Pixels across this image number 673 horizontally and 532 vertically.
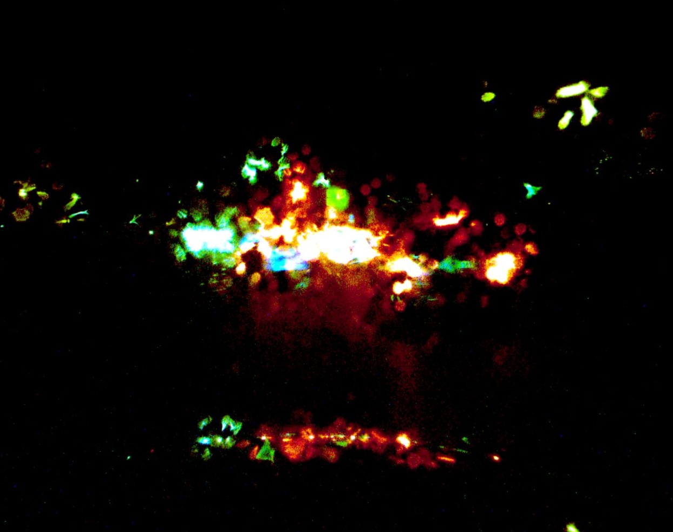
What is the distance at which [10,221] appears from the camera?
46130mm

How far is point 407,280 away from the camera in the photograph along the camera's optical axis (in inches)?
329

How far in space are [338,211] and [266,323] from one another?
53881 mm

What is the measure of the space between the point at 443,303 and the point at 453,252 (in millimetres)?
788

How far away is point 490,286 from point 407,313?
4.32 ft

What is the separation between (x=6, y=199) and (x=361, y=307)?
4770cm

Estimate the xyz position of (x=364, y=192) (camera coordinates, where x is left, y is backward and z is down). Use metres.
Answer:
(-3.24, -61.66, -8.50)

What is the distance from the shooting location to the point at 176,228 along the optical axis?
171ft

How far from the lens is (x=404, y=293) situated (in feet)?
27.5

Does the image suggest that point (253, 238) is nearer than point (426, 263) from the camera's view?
No

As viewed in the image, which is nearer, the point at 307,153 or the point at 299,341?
the point at 299,341

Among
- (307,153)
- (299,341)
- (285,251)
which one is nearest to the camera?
(299,341)

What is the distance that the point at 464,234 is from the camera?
27.3ft

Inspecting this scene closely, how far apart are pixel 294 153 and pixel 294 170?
81.8 inches

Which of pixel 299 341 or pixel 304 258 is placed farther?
pixel 304 258

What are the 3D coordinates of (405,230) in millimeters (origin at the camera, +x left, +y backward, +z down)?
(-1077, -8365, -557)

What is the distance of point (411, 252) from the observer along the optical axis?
836cm

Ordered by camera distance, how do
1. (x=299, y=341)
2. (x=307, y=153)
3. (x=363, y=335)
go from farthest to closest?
(x=307, y=153) → (x=363, y=335) → (x=299, y=341)

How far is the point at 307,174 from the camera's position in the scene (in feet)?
201

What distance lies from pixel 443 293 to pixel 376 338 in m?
1.46

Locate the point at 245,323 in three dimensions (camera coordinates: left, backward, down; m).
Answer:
(1.49, -8.60, 0.93)

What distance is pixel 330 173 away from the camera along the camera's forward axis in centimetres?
6134

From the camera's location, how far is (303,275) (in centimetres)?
1457
